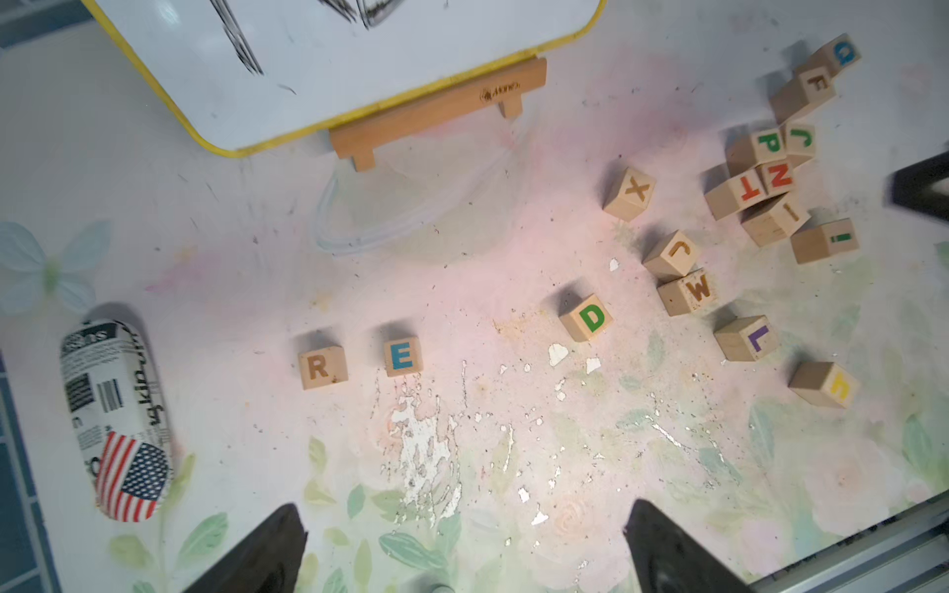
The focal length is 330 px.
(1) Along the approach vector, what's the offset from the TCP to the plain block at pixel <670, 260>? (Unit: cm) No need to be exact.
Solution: Approximately 22cm.
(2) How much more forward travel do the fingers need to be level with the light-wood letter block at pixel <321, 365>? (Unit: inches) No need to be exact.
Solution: Approximately 7in.
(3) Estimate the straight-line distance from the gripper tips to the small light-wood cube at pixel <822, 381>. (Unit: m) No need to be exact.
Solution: Approximately 0.37m.
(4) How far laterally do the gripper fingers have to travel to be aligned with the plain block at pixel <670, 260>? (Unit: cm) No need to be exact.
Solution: 18cm to the right.
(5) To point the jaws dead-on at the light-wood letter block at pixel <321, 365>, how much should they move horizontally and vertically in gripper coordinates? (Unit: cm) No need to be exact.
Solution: 12cm to the left, 7cm down.
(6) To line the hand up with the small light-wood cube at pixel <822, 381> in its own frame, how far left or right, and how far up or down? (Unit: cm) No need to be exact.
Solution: 32cm to the right, 9cm down.
